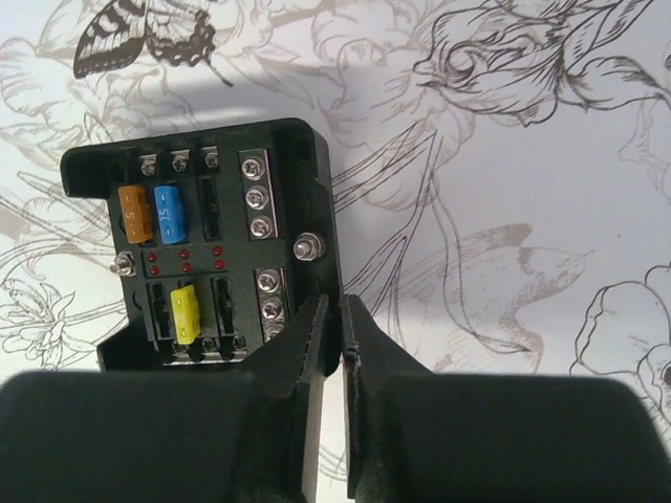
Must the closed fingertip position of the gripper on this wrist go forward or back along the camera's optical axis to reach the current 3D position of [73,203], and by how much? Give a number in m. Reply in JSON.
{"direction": "forward", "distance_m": 0.025}

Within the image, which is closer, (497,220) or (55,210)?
(497,220)

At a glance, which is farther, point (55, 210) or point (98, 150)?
point (55, 210)

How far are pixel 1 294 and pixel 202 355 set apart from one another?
0.110 meters

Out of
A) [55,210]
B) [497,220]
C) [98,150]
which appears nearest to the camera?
[98,150]

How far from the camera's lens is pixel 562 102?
0.480ft

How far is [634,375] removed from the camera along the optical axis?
0.159m

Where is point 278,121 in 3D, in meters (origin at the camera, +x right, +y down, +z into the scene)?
(-0.019, -0.042, 0.129)

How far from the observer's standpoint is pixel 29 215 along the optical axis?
0.177 m

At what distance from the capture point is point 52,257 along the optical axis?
0.179 m

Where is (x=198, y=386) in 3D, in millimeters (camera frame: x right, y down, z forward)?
(-12, 11, 34)

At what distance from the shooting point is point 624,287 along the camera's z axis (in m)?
0.154

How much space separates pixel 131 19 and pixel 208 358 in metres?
0.135

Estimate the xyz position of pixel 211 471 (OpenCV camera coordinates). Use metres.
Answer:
(-0.010, 0.017, 0.032)

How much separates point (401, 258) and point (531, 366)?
2.66 inches

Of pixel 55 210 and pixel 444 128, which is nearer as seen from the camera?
pixel 444 128

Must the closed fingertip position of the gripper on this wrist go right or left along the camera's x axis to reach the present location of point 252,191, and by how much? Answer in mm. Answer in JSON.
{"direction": "left", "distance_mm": 22}

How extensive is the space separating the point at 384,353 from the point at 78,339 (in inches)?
6.30

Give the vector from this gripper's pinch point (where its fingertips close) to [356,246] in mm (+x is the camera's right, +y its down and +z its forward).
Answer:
(13, -21, 14)

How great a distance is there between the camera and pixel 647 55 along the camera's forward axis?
141 millimetres

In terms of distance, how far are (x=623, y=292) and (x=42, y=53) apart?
24.7 centimetres

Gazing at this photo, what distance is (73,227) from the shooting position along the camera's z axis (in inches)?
6.93

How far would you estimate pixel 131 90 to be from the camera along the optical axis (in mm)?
163

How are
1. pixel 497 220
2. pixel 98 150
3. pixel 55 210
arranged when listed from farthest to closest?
pixel 55 210 > pixel 497 220 > pixel 98 150

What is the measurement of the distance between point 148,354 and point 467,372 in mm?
125

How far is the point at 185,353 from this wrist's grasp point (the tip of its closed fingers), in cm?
5.5

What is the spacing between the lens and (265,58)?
156 millimetres
